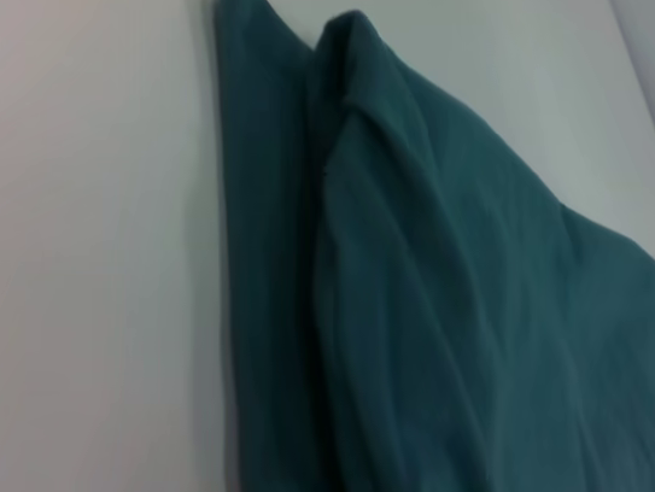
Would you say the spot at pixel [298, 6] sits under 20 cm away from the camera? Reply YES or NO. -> NO.
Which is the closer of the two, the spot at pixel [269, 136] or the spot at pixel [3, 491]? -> The spot at pixel [3, 491].
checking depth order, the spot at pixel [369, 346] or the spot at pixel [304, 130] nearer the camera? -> The spot at pixel [369, 346].
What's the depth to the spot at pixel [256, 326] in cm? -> About 18.9 cm.
